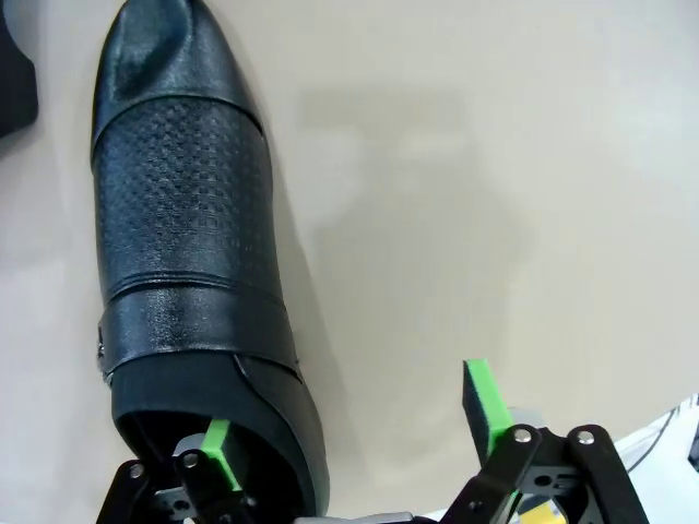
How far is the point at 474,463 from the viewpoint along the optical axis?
23.8 centimetres

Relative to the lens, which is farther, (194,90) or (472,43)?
(472,43)

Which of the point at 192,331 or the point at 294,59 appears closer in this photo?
the point at 192,331

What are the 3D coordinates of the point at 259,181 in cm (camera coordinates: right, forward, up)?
(-3.7, 15.3, 3.4)

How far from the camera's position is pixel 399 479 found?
237 millimetres

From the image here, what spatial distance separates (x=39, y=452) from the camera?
22.2 centimetres

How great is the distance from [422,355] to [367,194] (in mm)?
92

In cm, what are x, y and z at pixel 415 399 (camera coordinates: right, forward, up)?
(3.7, 22.0, -7.6)

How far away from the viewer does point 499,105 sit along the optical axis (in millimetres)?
180

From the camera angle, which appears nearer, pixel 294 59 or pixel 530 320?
pixel 294 59

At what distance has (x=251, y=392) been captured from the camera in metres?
0.11

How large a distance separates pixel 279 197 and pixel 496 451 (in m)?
0.14

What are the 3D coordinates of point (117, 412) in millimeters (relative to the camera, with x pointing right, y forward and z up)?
(-75, 105, -46)

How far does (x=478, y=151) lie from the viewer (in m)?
0.19

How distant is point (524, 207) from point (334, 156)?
0.10 meters

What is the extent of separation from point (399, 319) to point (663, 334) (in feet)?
0.67

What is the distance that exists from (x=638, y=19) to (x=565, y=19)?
0.07m

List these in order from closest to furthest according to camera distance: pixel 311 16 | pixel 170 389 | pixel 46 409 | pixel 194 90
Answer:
pixel 170 389, pixel 194 90, pixel 311 16, pixel 46 409

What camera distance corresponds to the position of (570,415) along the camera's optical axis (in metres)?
0.23

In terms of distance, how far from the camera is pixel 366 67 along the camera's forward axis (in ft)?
0.56

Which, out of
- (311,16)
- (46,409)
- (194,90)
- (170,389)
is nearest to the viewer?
(170,389)

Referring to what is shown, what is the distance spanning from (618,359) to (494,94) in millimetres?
194

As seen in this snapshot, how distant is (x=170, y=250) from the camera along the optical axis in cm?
12.5
